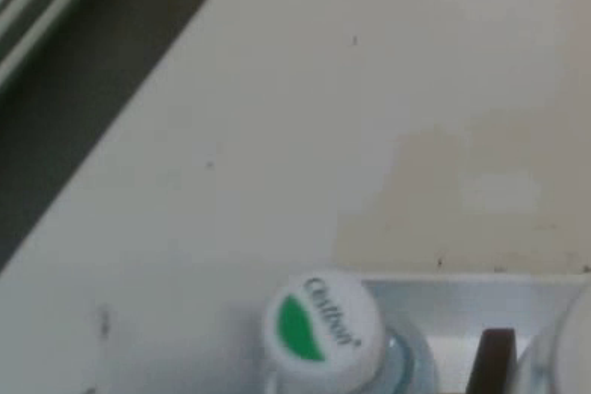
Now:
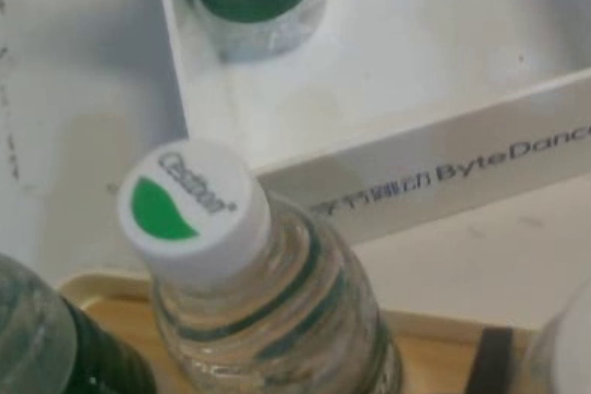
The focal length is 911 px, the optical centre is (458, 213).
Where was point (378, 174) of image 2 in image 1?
out of view
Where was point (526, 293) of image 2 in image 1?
out of view
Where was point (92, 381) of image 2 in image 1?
out of view
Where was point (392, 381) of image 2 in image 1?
out of view
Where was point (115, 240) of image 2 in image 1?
out of view
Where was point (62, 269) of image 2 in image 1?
out of view
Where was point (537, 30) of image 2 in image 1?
out of view
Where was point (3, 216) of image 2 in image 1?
out of view
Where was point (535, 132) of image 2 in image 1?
out of view
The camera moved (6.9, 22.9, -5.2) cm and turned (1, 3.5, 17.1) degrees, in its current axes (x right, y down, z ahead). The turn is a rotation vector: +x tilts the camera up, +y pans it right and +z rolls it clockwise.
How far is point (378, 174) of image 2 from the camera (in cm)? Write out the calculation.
Match in image 1: out of view, so can't triangulate
Depth by eye ≈ 36.4 cm
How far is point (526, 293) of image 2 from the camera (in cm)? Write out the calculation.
Match in image 1: out of view, so can't triangulate
Depth by eye ≈ 39.4 cm
